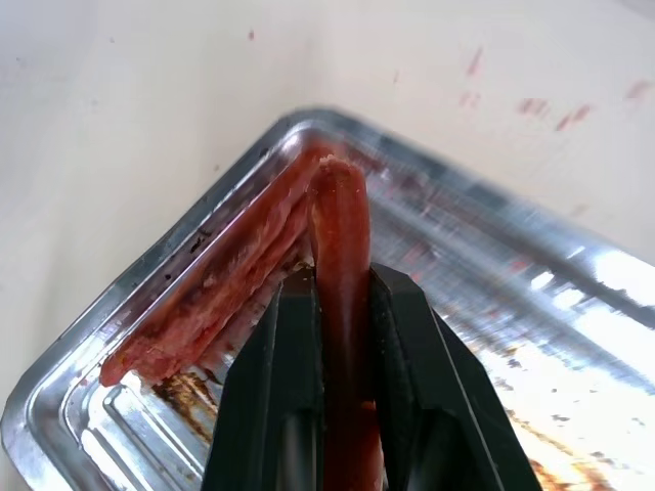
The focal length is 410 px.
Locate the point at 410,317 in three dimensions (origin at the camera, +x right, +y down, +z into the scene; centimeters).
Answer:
(1.5, 1.3, 6.9)

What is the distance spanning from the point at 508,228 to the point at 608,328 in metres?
0.040

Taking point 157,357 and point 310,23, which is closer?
point 157,357

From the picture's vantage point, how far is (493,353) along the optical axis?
11.9 centimetres

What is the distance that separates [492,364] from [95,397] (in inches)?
4.83

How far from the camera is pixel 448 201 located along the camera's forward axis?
13.9 cm

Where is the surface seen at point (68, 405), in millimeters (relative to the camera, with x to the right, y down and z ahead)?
(-80, 51, 126)

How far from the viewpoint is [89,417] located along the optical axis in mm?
125

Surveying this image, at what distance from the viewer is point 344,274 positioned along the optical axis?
0.274 feet

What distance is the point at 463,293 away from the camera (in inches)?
5.04

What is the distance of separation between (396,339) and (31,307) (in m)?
0.146

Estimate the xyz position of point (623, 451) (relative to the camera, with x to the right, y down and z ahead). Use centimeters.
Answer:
(7.9, 5.4, 10.4)

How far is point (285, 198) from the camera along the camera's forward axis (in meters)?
0.146

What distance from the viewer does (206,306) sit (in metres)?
0.134

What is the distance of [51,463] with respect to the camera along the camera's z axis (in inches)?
4.70

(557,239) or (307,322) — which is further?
(557,239)

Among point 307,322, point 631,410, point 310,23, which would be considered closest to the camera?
point 307,322

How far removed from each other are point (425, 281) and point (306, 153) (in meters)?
0.064

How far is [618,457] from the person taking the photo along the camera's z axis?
0.103 m

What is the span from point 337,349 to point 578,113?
147 mm

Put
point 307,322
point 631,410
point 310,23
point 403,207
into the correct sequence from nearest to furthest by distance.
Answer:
point 307,322 → point 631,410 → point 403,207 → point 310,23

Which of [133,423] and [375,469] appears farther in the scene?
[133,423]

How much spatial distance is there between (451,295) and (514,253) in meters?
0.024
